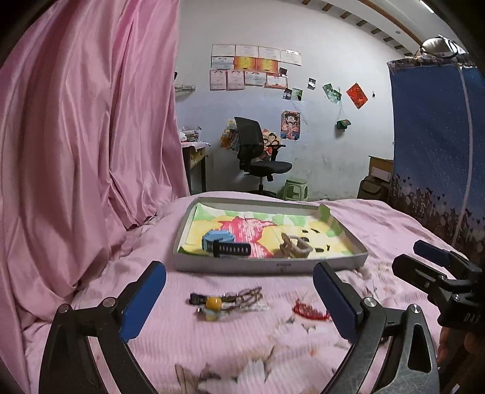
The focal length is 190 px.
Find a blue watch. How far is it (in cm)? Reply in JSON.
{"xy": [218, 242], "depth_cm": 24.3}
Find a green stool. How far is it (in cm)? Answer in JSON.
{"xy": [295, 190], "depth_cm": 212.3}
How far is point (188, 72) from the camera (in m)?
1.736
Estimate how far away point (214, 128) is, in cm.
202.7
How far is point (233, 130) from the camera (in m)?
2.055
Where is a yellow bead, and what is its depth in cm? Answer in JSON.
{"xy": [214, 302], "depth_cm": 18.6}
